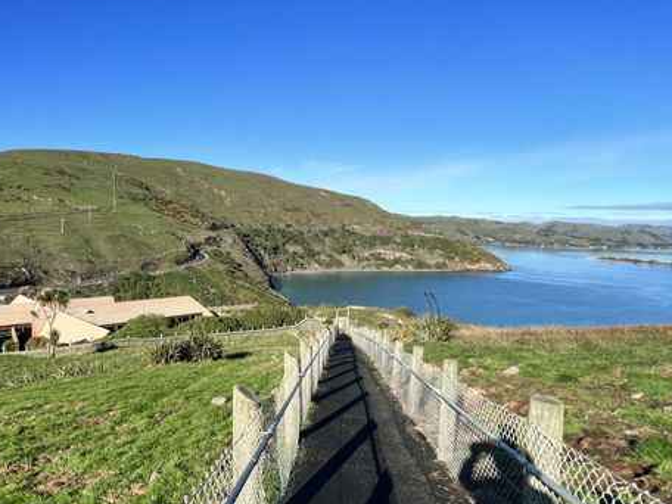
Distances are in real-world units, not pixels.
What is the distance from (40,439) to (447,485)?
8.32 metres

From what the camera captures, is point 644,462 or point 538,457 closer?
point 538,457

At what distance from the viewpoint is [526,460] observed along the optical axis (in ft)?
17.8

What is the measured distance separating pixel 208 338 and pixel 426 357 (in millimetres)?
12014

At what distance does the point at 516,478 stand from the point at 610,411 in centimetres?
420

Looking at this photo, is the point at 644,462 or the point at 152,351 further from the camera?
the point at 152,351

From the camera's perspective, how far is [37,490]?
7.45 metres

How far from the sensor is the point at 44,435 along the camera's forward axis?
10.4 metres

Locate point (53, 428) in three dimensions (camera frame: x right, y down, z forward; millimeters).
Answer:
(-6574, 4140, 10974)

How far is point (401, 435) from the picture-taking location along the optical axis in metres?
10.1

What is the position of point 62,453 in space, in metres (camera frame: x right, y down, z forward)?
(-5.32, 3.95, 9.18)

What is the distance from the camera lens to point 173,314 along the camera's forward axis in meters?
55.9

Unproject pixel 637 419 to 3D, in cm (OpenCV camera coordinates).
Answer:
(514, 295, 976)

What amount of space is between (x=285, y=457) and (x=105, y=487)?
290 cm

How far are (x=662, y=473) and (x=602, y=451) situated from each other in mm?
1106

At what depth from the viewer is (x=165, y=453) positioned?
8925 mm

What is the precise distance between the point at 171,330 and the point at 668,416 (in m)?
38.8

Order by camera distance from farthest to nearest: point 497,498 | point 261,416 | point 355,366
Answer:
point 355,366
point 497,498
point 261,416

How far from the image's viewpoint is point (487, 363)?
17511 millimetres

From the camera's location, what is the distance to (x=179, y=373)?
59.2 ft

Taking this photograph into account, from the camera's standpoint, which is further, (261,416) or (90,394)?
(90,394)

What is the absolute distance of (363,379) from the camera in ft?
54.0

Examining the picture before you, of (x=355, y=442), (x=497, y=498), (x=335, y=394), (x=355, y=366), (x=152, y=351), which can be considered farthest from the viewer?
(x=152, y=351)
